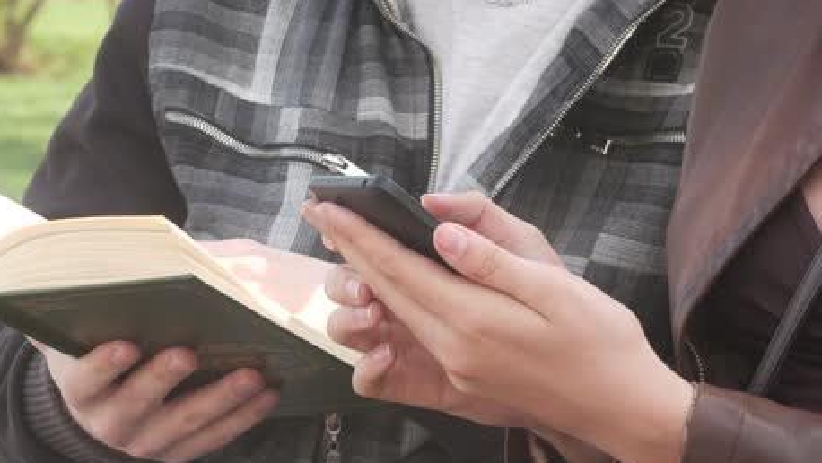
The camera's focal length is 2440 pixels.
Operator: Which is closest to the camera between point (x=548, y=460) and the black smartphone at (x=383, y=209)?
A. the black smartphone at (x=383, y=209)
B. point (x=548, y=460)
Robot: A.
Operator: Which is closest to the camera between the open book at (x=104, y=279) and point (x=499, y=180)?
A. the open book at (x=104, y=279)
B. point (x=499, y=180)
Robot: A.
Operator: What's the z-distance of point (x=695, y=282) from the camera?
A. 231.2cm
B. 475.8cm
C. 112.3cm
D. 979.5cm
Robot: C.
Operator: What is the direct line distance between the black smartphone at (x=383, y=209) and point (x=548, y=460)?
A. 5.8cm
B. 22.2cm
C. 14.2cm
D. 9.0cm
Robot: B.
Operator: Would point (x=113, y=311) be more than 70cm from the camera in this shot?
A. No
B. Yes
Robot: B.
